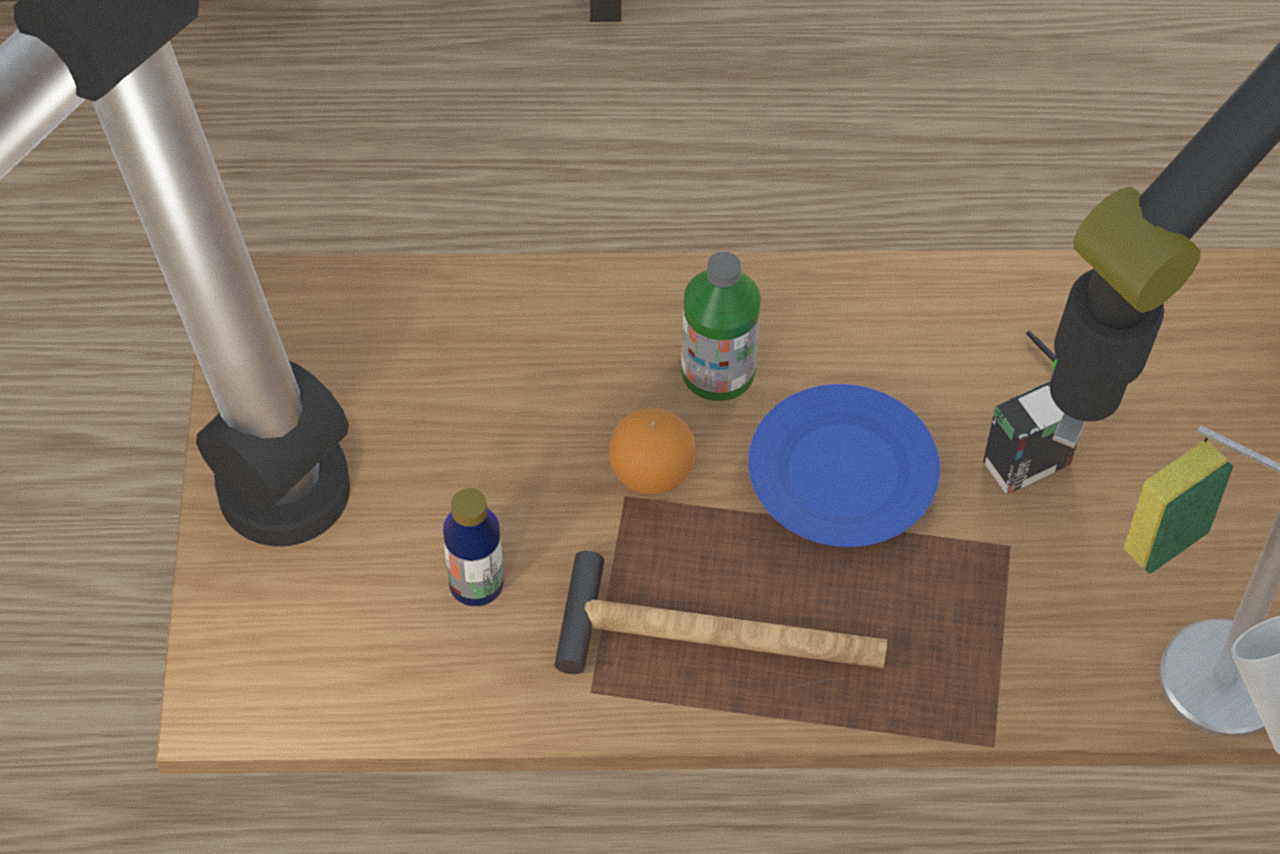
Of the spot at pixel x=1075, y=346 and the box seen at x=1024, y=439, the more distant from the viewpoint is the box seen at x=1024, y=439.
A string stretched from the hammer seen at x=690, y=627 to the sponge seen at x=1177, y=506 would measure 48 cm.
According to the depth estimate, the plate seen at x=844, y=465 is 238 cm from the camera.
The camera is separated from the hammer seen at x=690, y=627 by 227 cm.
